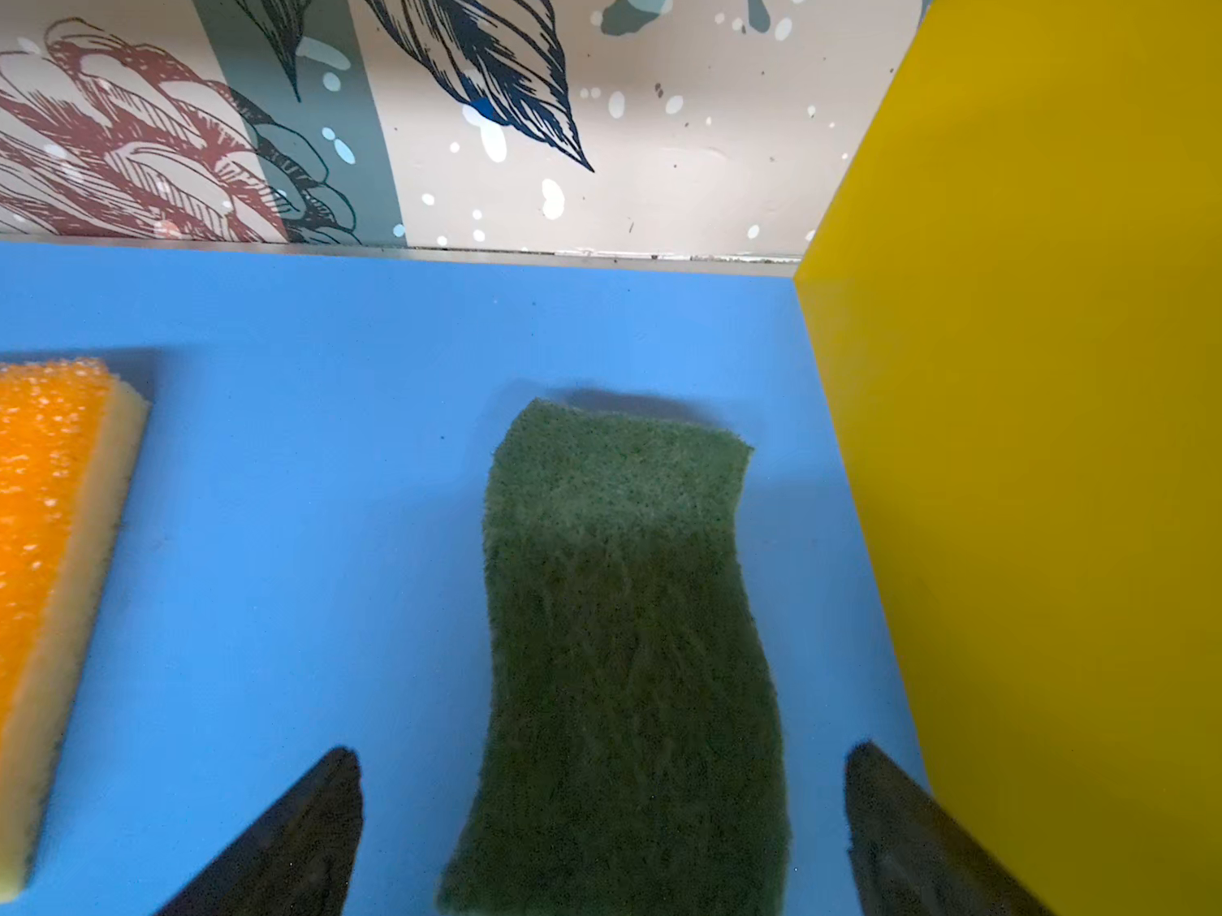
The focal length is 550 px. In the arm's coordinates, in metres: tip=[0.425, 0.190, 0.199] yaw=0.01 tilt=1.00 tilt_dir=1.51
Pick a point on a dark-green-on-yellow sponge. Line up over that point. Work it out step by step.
Dark-green-on-yellow sponge: at (627, 820)
Where the gripper would land: (596, 779)
Offset right in the image ≈ 0.007 m
Offset up in the image ≈ -0.006 m
Image right, in the arm's axes = (cos(yaw), sin(yaw)) = (cos(0.01), sin(0.01)) = (1.000, 0.010)
Image up, in the arm's axes = (-sin(yaw), cos(yaw)) = (-0.010, 1.000)
Move = offset right × image right + offset up × image up = 0.007 × (1.000, 0.010) + (-0.006) × (-0.010, 1.000) = (0.007, -0.006) m
New position = tip + move = (0.425, 0.190) + (0.007, -0.006) = (0.432, 0.184) m
Length of the move = √(0.007² + (-0.006)²) = 0.009 m
Lined up to begin with (within 0.02 m)? 0.009 < 0.02, so yes
